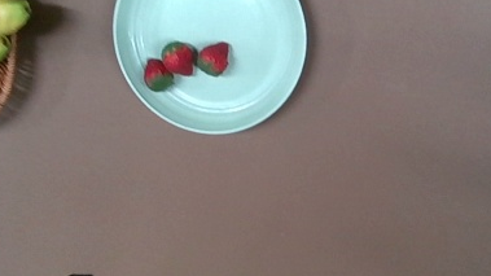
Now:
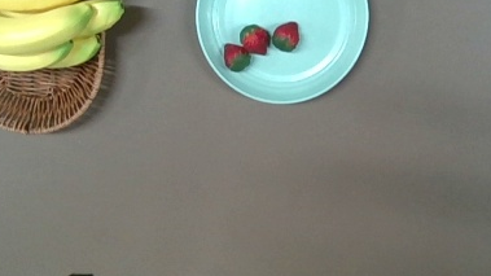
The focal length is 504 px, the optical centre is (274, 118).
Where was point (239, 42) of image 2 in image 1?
[161, 59]
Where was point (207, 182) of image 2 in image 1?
[127, 201]
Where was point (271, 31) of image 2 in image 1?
[198, 50]
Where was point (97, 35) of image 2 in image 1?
[5, 37]
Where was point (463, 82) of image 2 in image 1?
[414, 131]
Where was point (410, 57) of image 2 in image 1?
[355, 96]
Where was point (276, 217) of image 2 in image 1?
[197, 247]
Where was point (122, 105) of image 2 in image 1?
[40, 110]
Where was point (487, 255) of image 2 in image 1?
out of view
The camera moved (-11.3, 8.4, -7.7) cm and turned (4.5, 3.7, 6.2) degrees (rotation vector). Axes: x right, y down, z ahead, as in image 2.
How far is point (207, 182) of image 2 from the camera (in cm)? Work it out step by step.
Same point in image 1: (127, 201)
Lens distortion: small
Corrected for the turn = (127, 201) rotated by (-4.5, -3.7, -6.2) degrees = (101, 262)
Parallax in x = 101 − 207 = -106 px
Pixels from centre = 101 − 274 = -173 px
Depth = (focal length × move right − pixels from centre × move ahead) / parallax = (504 × (-11.3) − (-173) × (-7.7)) / (-106) = (-5695.2 − 1332.1) / (-106) = -7027.3 / (-106) = 66.3 cm
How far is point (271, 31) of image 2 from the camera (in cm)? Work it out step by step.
Same point in image 1: (198, 50)
Lens distortion: small
Corrected for the turn = (198, 50) rotated by (-4.5, -3.7, -6.2) degrees = (160, 100)
Parallax in x = 160 − 271 = -111 px
Pixels from centre = 160 − 274 = -114 px
Depth = (focal length × move right − pixels from centre × move ahead) / parallax = (504 × (-11.3) − (-114) × (-7.7)) / (-111) = (-5695.2 − 877.8) / (-111) = -6573 / (-111) = 59.2 cm
